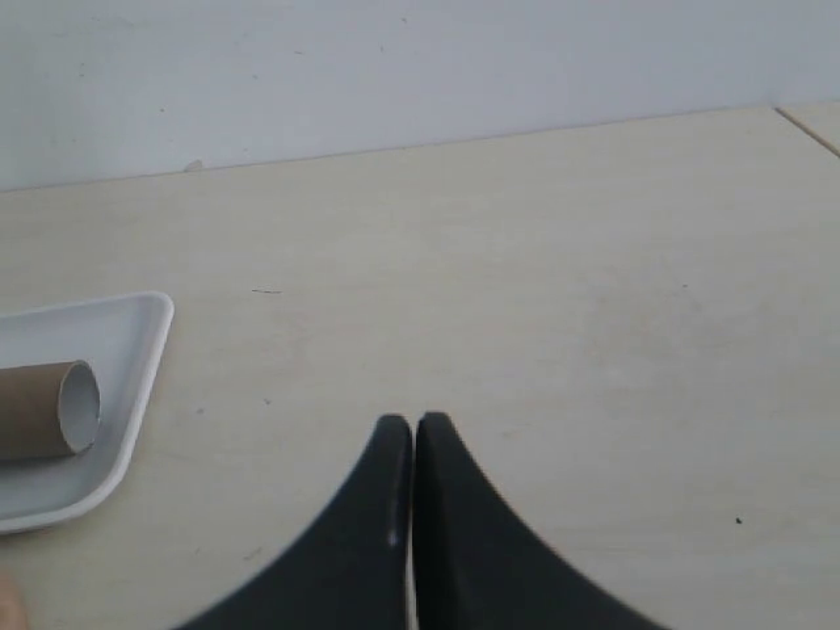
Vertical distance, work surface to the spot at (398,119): 3 centimeters
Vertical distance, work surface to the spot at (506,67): 7 centimeters
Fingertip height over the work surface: 17 centimeters
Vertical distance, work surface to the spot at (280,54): 11 centimeters
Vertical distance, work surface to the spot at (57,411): 4 centimeters
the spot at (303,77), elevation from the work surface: 8 centimeters
